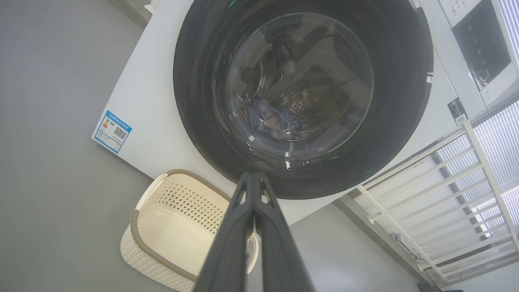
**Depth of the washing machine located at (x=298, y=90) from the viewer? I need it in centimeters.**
43.8 centimeters

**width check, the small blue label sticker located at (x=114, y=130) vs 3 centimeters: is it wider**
yep

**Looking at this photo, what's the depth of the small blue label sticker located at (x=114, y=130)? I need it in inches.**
19.0 inches

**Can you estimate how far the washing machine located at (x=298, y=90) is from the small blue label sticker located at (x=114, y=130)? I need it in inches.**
18.2 inches

